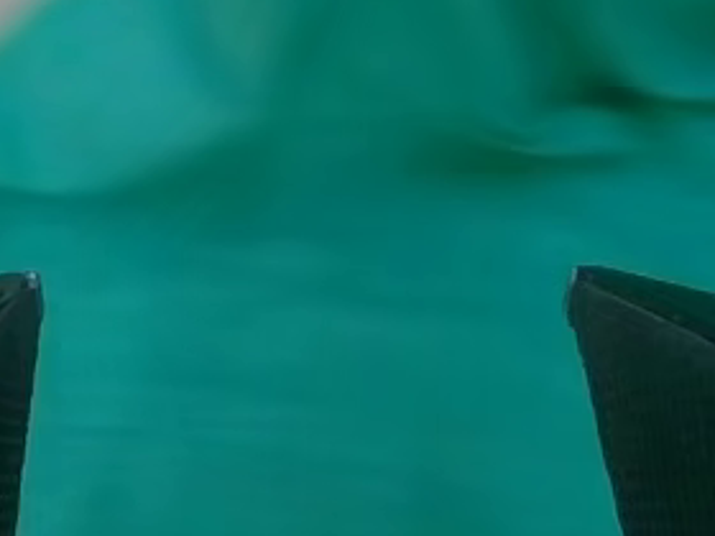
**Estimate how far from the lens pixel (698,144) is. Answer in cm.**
Roughly 22 centimetres from the viewpoint.

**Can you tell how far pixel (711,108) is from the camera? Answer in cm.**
Estimated at 23 centimetres.

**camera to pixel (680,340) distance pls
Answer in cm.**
9 centimetres from the camera.

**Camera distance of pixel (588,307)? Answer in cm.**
Looks like 10 centimetres.

